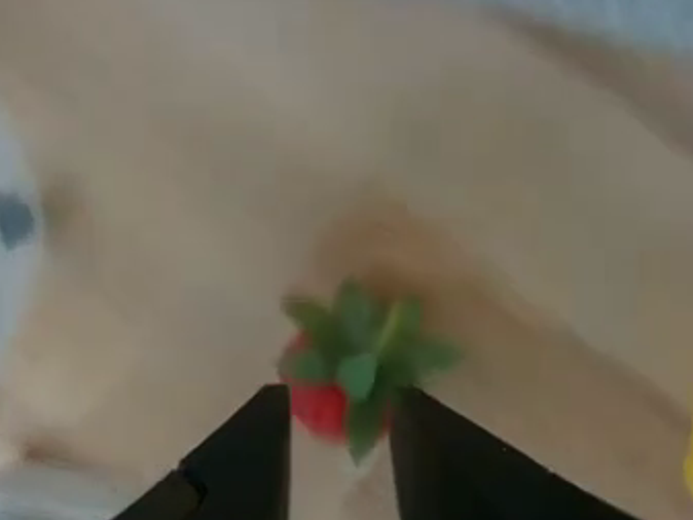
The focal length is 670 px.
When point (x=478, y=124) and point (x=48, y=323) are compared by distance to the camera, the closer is point (x=478, y=124).
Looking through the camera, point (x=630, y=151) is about 14.7 cm away.
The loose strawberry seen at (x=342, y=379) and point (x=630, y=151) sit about 7.8 cm from each other.
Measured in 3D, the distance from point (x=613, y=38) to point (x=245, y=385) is 12.4 cm.
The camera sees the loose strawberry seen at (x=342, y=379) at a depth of 14.7 cm.
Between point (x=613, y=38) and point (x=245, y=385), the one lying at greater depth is point (x=245, y=385).
